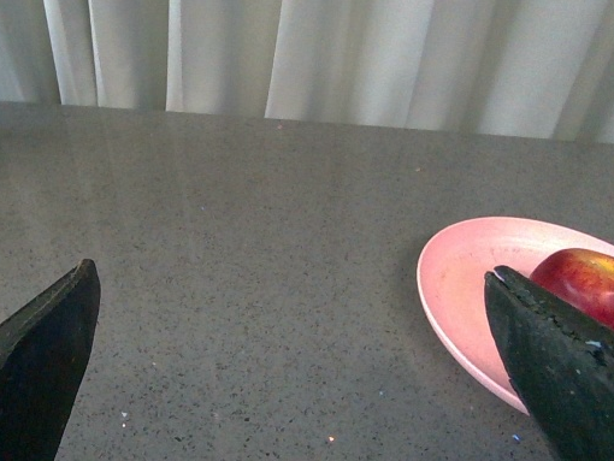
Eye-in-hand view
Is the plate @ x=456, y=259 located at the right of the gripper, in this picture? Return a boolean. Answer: true
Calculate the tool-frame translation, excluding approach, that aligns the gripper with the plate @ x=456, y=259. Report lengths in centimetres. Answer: Move 19.3 centimetres right and 22.3 centimetres down.
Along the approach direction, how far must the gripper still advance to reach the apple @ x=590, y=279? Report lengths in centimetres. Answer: About 18.2 centimetres, forward only.
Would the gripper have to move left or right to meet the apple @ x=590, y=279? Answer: I'm going with right.
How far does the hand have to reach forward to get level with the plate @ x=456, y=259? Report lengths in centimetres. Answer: Approximately 27.6 centimetres.
